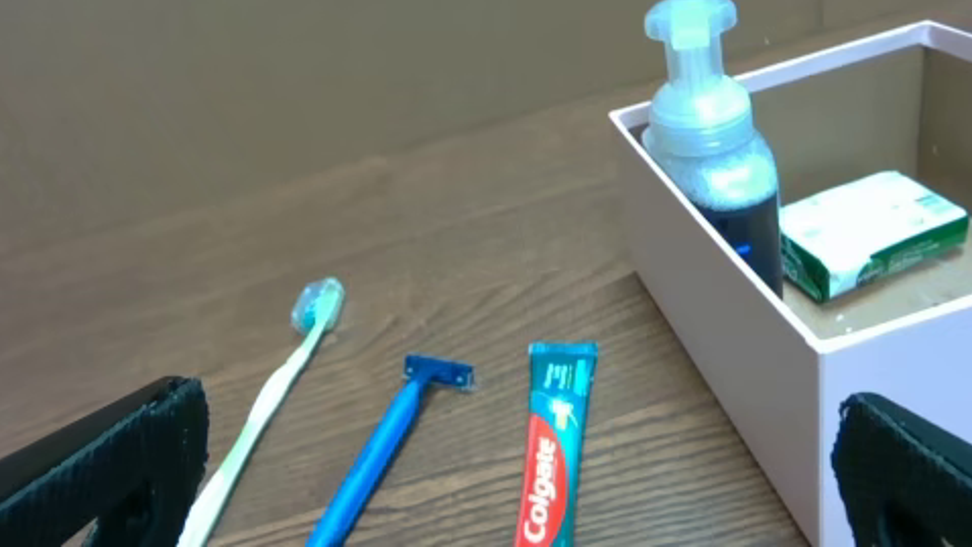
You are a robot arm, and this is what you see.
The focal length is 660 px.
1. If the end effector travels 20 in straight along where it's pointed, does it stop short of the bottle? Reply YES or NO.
NO.
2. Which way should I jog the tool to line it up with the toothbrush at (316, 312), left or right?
Left.
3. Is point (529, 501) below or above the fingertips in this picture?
Below.
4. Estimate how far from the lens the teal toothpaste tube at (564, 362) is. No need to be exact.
13 in.
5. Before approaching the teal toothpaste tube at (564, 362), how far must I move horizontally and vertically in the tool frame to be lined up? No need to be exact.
1 in to the right; 6 in down.
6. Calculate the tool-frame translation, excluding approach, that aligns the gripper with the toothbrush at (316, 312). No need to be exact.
5 in to the left; 7 in down.
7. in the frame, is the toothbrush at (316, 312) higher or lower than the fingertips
Higher.
